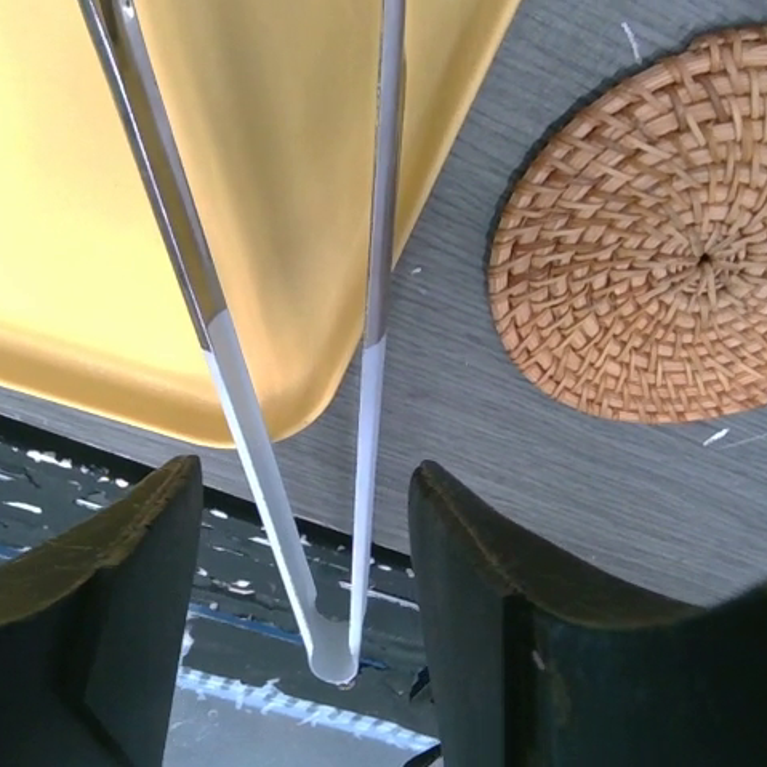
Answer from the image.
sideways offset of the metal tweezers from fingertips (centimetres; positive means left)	-1.0
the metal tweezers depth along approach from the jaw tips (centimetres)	2.6
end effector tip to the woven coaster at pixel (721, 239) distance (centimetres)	11.7
